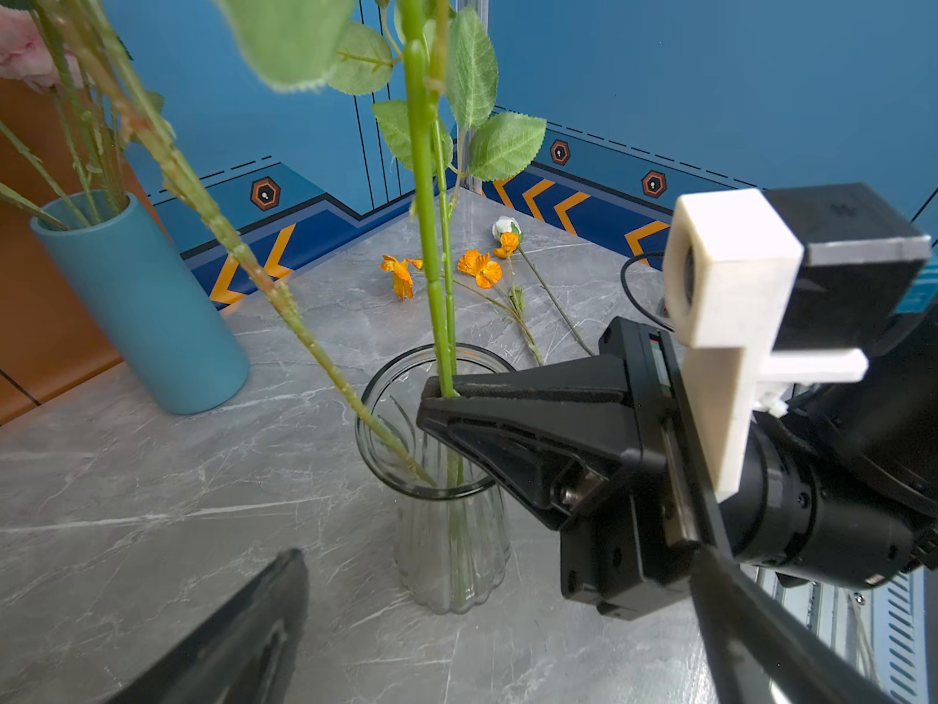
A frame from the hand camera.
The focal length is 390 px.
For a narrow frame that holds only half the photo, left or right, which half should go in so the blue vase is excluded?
Right.
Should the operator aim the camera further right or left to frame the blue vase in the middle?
Left.
